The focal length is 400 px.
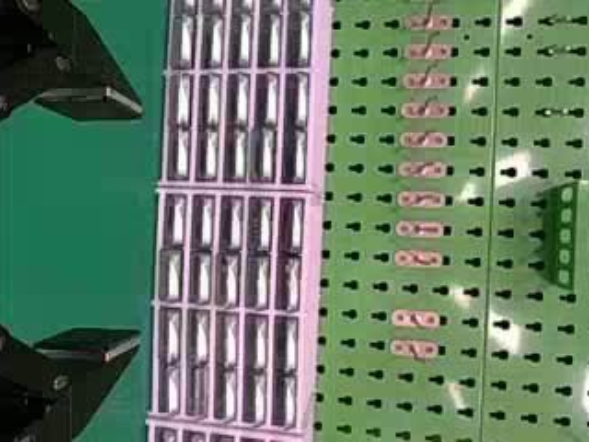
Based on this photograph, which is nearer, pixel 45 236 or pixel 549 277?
pixel 45 236

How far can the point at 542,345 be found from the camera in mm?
611

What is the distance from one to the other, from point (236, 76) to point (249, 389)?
44.0 cm

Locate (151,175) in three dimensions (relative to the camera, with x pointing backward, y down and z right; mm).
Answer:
(-568, -63, -199)

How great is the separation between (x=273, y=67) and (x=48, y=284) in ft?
1.24

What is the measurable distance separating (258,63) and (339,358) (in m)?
0.48

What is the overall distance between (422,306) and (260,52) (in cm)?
46.8

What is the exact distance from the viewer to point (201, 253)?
561mm

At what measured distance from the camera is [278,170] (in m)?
0.54

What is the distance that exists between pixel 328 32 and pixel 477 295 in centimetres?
49.9

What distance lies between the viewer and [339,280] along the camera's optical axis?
676 millimetres

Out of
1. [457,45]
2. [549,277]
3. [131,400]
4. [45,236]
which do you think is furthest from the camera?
[457,45]

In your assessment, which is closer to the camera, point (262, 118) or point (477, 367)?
point (262, 118)

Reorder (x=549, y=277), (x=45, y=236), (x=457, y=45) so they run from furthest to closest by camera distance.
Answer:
(x=457, y=45) > (x=549, y=277) > (x=45, y=236)

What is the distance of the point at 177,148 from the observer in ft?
1.88

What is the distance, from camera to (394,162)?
663 millimetres

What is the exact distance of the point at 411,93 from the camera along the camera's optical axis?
0.66 metres

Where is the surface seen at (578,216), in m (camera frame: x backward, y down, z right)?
(-0.537, -0.007, 0.403)

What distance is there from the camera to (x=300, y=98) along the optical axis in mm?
537

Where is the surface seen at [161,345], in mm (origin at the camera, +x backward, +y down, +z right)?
(-575, 178, -190)

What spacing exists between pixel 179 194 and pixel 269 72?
0.21 metres

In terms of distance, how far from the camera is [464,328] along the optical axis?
2.082 ft

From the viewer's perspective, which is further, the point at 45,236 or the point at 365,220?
the point at 365,220
